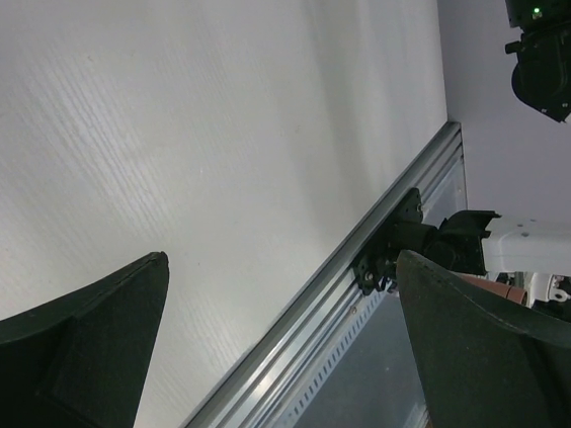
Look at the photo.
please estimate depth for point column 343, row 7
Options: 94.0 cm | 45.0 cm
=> 45.0 cm
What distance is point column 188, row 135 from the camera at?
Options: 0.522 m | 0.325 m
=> 0.325 m
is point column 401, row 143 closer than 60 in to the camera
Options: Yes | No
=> Yes
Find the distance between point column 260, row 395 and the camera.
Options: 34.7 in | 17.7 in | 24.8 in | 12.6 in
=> 17.7 in
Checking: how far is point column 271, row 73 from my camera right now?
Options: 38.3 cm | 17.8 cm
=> 38.3 cm
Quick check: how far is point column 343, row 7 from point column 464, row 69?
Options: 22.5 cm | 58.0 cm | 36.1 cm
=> 36.1 cm
